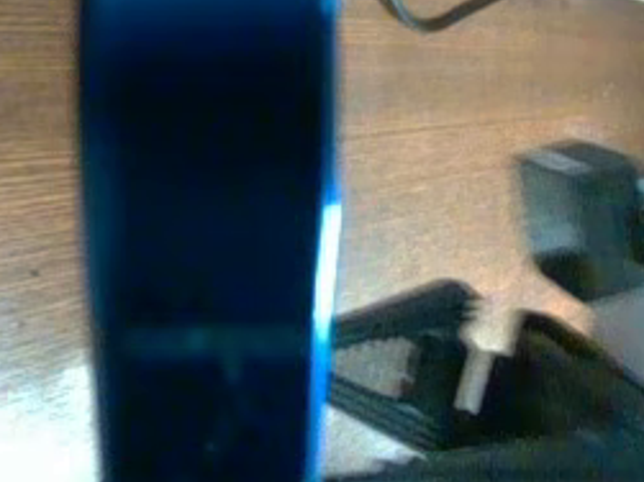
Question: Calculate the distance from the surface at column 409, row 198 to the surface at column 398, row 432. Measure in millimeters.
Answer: Close to 160 millimeters.

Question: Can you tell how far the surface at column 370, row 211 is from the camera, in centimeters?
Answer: 42 centimeters from the camera.

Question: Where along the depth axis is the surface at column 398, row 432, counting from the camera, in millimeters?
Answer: About 320 millimeters from the camera.

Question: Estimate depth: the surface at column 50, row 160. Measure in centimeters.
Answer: Looks like 26 centimeters.

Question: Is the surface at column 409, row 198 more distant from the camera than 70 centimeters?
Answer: No

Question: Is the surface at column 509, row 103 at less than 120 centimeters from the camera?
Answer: Yes

